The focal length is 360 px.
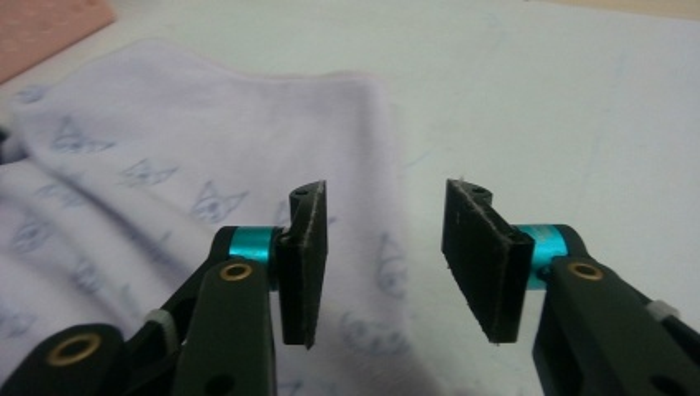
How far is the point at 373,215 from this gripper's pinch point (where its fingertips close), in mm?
54

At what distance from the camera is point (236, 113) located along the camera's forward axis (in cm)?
22.7

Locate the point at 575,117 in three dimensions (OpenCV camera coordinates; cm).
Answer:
(11.8, -4.2, 18.7)

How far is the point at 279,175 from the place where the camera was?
0.622 ft

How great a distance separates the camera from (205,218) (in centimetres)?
17.9

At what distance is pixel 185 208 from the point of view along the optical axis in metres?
0.18

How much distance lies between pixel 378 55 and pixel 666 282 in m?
0.20

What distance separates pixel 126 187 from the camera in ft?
0.65

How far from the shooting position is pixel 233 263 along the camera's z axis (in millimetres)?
72

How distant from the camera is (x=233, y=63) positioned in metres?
0.26

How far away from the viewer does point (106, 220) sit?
0.611ft

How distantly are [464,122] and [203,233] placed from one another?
147 mm

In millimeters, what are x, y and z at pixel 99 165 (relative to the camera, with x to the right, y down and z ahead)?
(-147, -19, 210)

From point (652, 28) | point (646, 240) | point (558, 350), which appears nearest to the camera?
point (558, 350)

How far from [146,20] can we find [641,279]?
16.07 inches

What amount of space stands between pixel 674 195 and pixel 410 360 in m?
0.13

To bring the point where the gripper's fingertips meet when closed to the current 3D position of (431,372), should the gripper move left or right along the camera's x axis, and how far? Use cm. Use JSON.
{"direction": "right", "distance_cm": 2.0}

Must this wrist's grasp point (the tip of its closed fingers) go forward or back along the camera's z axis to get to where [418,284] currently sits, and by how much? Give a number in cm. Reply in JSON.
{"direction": "forward", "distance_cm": 3.1}

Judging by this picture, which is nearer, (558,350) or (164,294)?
(558,350)

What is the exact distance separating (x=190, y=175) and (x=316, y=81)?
0.10 metres

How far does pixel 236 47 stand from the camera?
0.28 meters

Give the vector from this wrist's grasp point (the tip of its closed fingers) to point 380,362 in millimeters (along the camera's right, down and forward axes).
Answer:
(2, 53, 16)

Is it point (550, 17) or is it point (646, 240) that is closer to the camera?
point (646, 240)

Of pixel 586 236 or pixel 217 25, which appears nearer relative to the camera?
pixel 586 236

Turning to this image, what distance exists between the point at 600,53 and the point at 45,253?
1.076 ft

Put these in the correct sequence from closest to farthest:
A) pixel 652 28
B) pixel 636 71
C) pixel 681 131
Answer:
pixel 681 131 → pixel 636 71 → pixel 652 28

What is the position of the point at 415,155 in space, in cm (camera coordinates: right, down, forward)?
(3.4, -2.1, 18.6)
